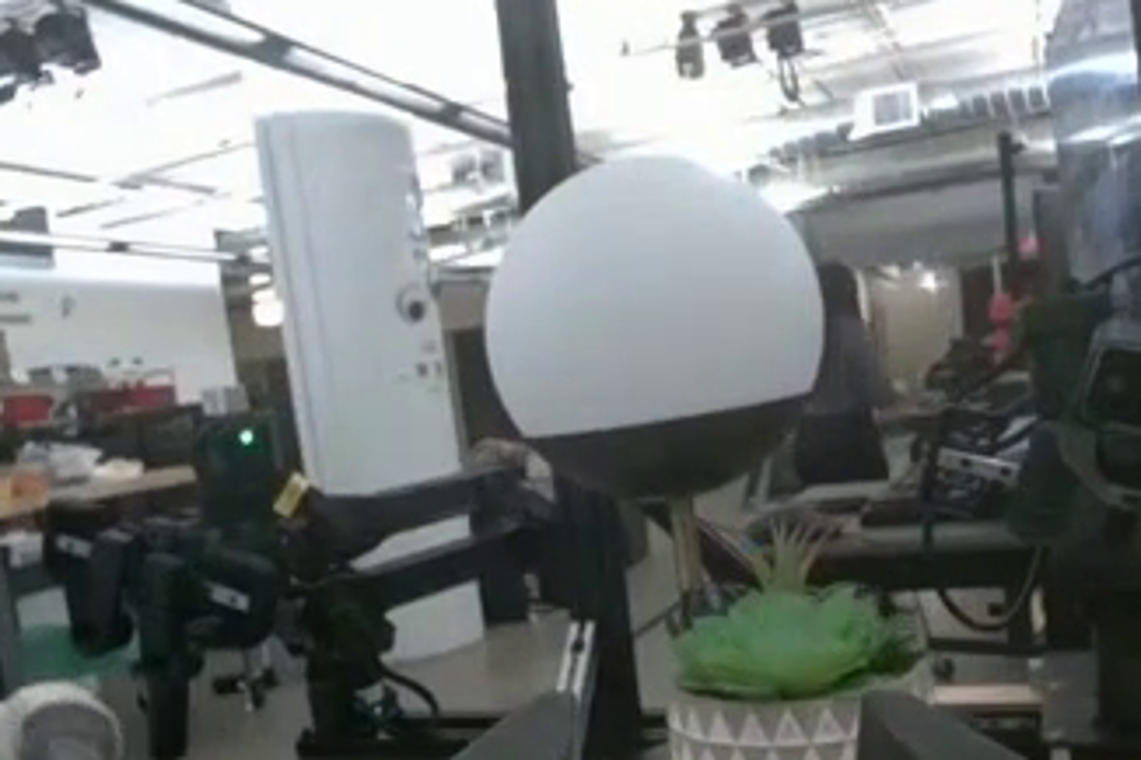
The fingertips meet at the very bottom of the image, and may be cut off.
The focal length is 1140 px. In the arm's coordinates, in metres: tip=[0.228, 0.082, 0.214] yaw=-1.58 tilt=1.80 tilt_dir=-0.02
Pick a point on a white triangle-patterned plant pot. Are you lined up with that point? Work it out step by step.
White triangle-patterned plant pot: at (761, 754)
Going straight down, the gripper lands: below the image
Error right in the image ≈ 0.042 m
Error up in the image ≈ 0.393 m
Image right, in the arm's axes = (cos(yaw), sin(yaw)) = (cos(-1.58), sin(-1.58)) = (-0.009, -1.000)
Image up, in the arm's axes = (-sin(yaw), cos(yaw)) = (1.000, -0.009)
Move = error right × image right + error up × image up = 0.042 × (-0.009, -1.000) + 0.393 × (1.000, -0.009) = (0.393, -0.046) m
Goal = tip + move = (0.228, 0.082) + (0.393, -0.046) = (0.621, 0.036) m
Distance to move = √(0.393² + (-0.046)²) = 0.396 m
Lined up (within 0.02 m)? 0.396 ≥ 0.02, so no
